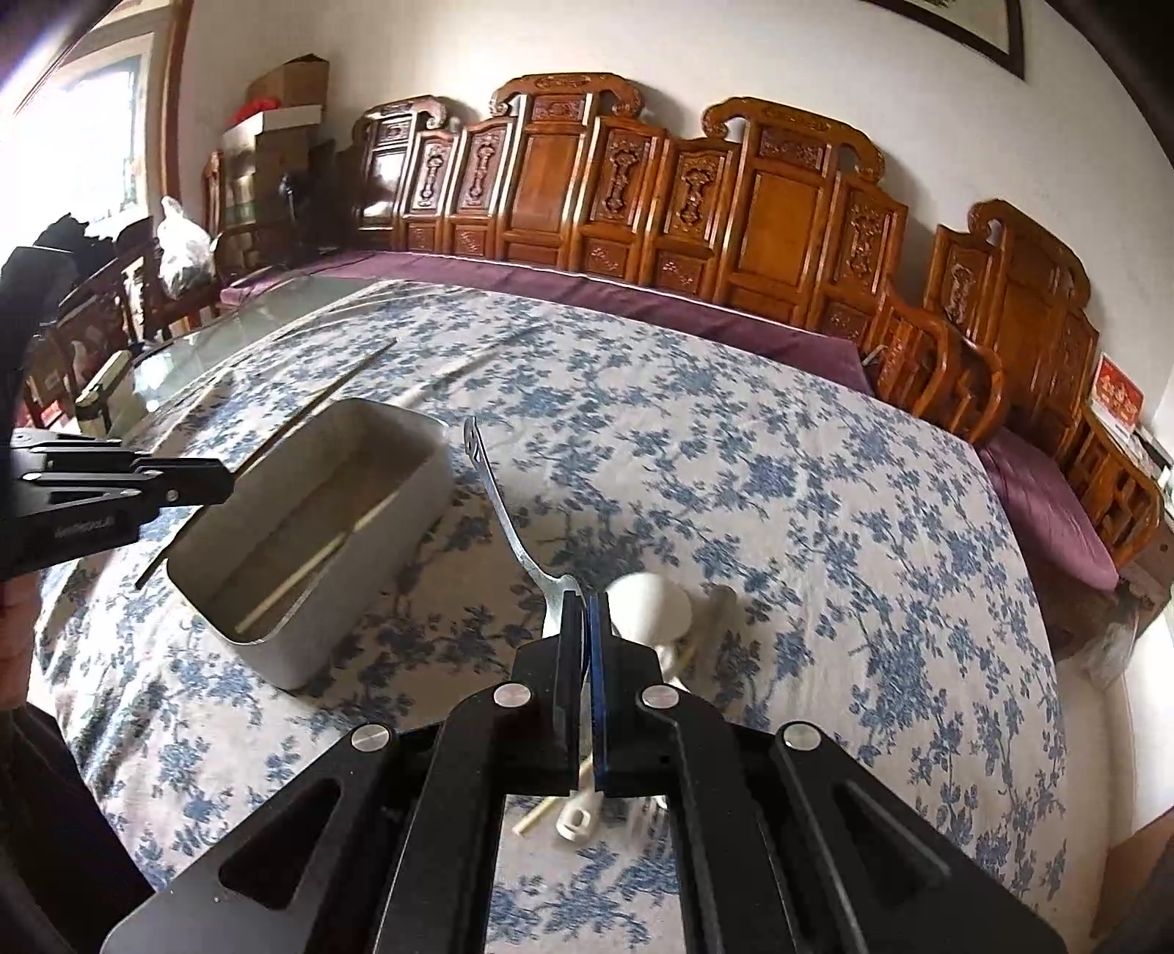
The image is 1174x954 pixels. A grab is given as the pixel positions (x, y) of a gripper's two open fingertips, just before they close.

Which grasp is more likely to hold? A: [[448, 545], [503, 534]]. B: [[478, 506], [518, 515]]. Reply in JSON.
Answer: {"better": "B", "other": "finger_hits_object"}

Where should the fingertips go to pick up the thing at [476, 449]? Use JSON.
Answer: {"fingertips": [[481, 520], [519, 512]]}

